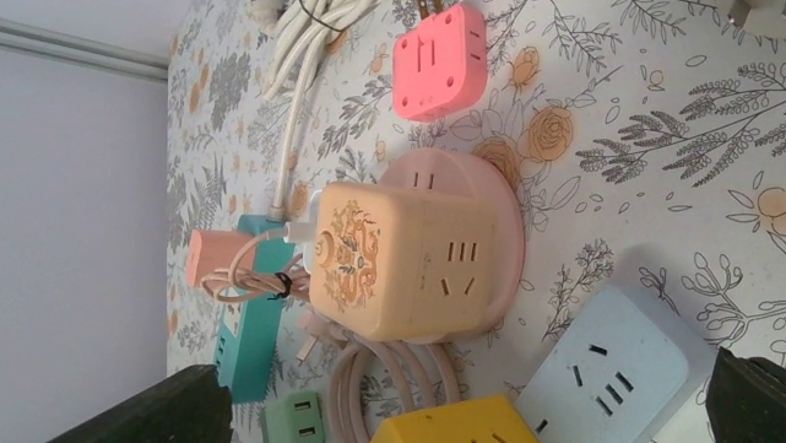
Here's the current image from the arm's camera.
If a background remover erased everything farther away than the nearer of the pink plug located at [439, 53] and the beige cube socket, would the pink plug be erased?
yes
With one ping from a sonar on the camera, would it pick up the echo off the pink plug after the one off the beige cube socket?
yes
In top-left-origin pixel coordinates, would checking whether the y of the beige cube socket is below the y of the pink plug numerically return true?
no
If a horizontal line sweeps down the photo from its top edge, which would it touch first, the pink plug or the beige cube socket?
the pink plug
